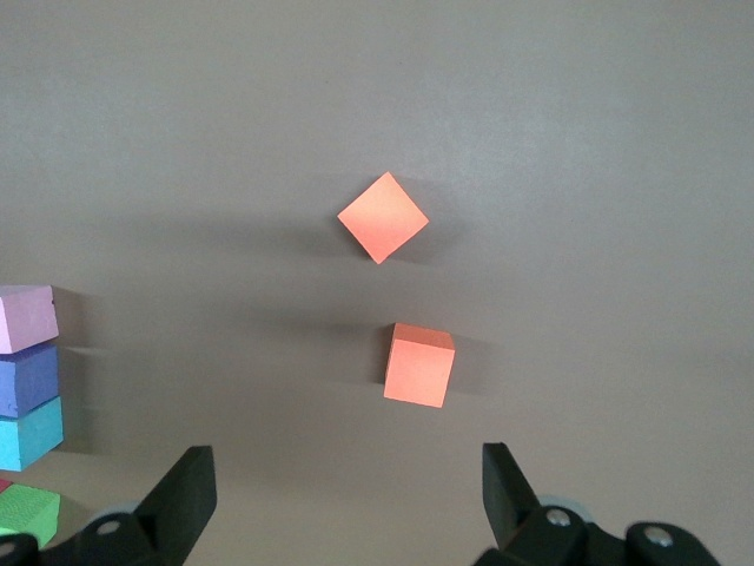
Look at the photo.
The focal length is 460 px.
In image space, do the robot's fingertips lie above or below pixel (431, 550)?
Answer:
above
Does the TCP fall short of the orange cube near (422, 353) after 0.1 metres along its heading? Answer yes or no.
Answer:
yes
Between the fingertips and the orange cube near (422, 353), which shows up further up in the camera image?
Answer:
the orange cube near (422, 353)
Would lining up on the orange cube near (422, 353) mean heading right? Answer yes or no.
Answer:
yes
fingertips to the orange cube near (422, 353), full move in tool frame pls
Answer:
0.055 metres right / 0.038 metres down / 0.272 metres forward
